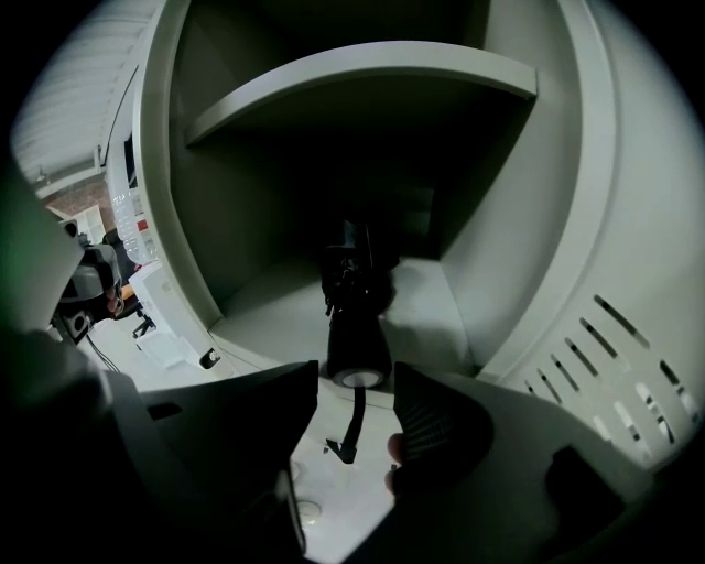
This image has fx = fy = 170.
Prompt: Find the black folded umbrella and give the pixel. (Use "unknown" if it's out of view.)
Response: (355, 304)

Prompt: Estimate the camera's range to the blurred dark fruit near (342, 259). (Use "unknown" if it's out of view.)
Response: unknown

